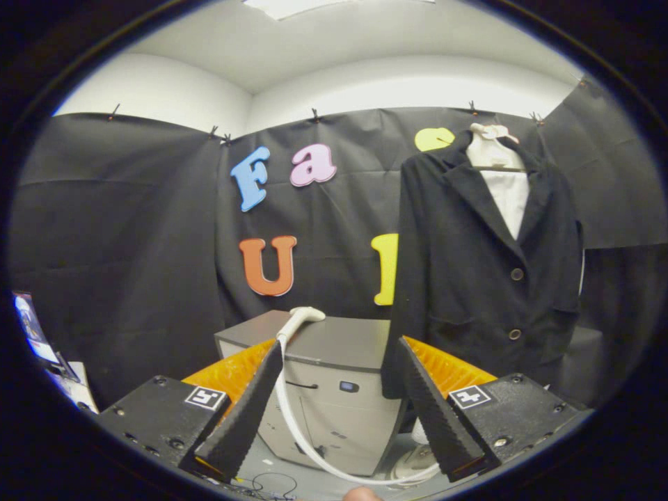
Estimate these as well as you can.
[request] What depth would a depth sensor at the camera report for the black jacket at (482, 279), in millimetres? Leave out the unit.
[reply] 329
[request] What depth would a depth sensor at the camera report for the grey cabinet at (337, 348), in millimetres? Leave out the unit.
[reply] 479
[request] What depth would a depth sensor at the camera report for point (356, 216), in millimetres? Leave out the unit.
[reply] 882
